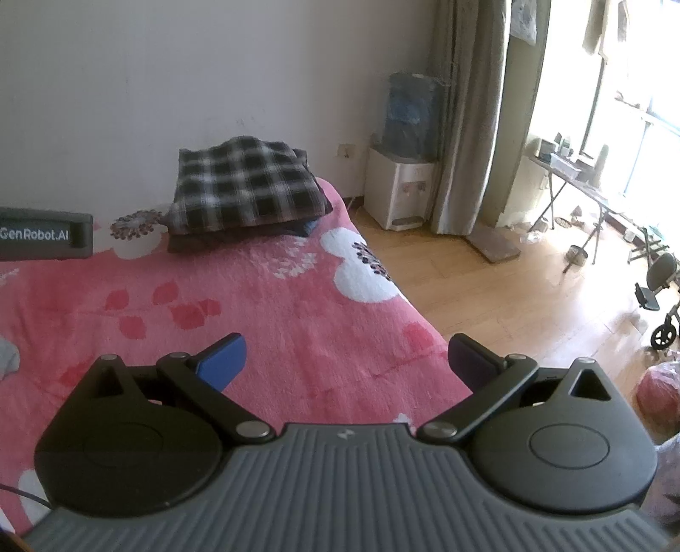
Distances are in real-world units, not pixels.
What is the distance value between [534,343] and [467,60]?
1.145m

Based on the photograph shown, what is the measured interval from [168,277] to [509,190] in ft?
5.008

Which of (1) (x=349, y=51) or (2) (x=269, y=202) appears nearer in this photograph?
(2) (x=269, y=202)

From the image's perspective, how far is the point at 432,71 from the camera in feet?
4.052

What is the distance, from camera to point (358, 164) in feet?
5.082

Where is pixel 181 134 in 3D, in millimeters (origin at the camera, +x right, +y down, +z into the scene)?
(-705, -569, 1136)

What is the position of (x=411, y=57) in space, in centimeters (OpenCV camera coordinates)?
(32.8, -101.5, 125.0)

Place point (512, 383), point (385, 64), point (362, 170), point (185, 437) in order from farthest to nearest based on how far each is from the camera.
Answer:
point (362, 170) → point (385, 64) → point (512, 383) → point (185, 437)

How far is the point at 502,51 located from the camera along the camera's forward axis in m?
0.884

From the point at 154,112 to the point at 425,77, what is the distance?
1.156m

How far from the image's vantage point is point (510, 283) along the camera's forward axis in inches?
48.50

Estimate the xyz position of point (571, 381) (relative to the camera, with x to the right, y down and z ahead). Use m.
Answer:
(0.064, 0.033, 0.066)

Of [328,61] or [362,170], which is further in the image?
[362,170]

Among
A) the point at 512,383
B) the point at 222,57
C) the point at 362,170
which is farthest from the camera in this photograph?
the point at 362,170

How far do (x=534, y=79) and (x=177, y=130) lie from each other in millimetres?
1605

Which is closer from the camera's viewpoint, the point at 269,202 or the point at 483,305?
the point at 269,202

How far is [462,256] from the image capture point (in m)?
1.368

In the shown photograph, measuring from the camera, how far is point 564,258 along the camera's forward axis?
1410 mm

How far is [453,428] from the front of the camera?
0.190 ft

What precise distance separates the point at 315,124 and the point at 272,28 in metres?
0.508

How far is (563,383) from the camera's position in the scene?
67 mm

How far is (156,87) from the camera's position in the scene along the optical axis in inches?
37.97

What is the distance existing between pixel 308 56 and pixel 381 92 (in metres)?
0.402
